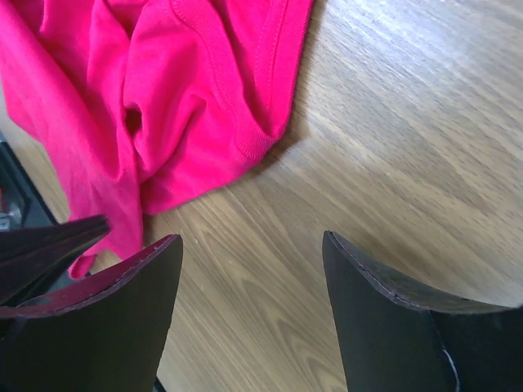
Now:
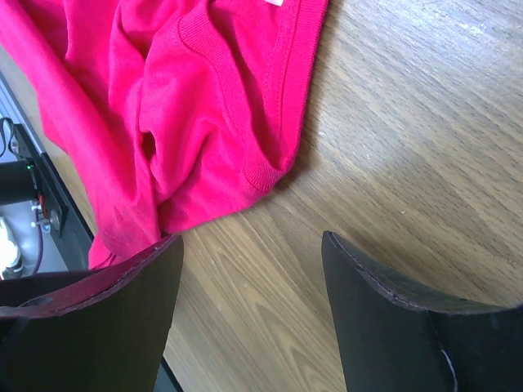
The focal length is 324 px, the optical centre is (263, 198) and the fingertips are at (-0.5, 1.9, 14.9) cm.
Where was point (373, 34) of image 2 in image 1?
[361, 7]
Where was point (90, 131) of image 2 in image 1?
[67, 106]
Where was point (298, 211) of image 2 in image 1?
[286, 181]
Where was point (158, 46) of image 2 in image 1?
[147, 18]
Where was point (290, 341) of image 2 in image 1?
[276, 313]
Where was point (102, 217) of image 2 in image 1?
[77, 199]
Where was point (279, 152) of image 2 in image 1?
[270, 122]
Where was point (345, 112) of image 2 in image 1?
[334, 82]
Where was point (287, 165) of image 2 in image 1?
[279, 132]
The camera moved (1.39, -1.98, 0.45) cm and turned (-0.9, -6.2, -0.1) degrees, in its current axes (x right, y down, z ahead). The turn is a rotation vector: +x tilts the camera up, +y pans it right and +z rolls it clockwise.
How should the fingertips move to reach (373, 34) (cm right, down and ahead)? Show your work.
In image 1: (361, 7)
Lens distortion: small
Corrected for the turn = (361, 7) rotated by (0.9, 6.2, 0.1) degrees = (402, -8)
Disparity in y = -8 - 34 = -42 px
Pixels from centre = -8 - 198 = -206 px
Depth = (focal length * move down - pixels from centre * move ahead) / disparity = (324 * (-1.98) - (-206) * 0.45) / (-42) = (-641.52 - (-92.7)) / (-42) = -548.82 / (-42) = 13.1 cm
Right of the camera = (x - centre x) * depth / focal length = (373 - 263) * 13.1 / 324 = 4.4 cm
Down from the camera = (y - centre y) * depth / focal length = (34 - 198) * 13.1 / 324 = -6.6 cm
Offset = (right, down, depth) - fingertips = (4.4, -6.6, 13.1) - (-0.5, 1.9, 14.9) = (4.9, -8.5, -1.8) cm
Would closing now pinch that exact spot? no
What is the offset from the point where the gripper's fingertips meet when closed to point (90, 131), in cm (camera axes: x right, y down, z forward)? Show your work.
In image 1: (67, 106)
Lens distortion: small
Corrected for the turn = (67, 106) rotated by (0.9, 6.2, 0.1) degrees = (112, 106)
Disparity in y = 106 - 131 = -25 px
Pixels from centre = 106 - 198 = -92 px
Depth = (focal length * move down - pixels from centre * move ahead) / disparity = (324 * (-1.98) - (-92) * 0.45) / (-25) = (-641.52 - (-41.4)) / (-25) = -600.12 / (-25) = 24.0 cm
Right of the camera = (x - centre x) * depth / focal length = (90 - 263) * 24.0 / 324 = -12.8 cm
Down from the camera = (y - centre y) * depth / focal length = (131 - 198) * 24.0 / 324 = -5.0 cm
Offset = (right, down, depth) - fingertips = (-12.8, -5.0, 24.0) - (-0.5, 1.9, 14.9) = (-12.3, -6.9, 9.1) cm
Would closing now pinch that exact spot? no
